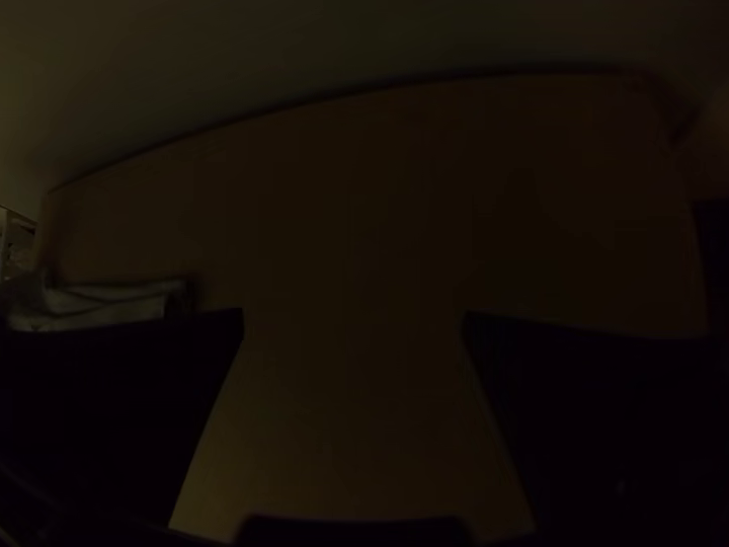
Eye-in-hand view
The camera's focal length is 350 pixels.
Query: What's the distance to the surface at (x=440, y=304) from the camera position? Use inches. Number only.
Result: 12
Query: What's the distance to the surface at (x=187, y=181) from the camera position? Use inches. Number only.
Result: 17
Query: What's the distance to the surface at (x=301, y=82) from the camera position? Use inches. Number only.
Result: 15
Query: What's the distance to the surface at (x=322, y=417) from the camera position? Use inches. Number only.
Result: 13
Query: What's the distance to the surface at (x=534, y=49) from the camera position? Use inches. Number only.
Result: 12
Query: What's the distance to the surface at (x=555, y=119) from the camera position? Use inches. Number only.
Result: 12
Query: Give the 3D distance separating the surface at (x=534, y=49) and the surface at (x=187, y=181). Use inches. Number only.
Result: 19
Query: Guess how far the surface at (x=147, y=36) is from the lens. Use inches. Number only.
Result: 10
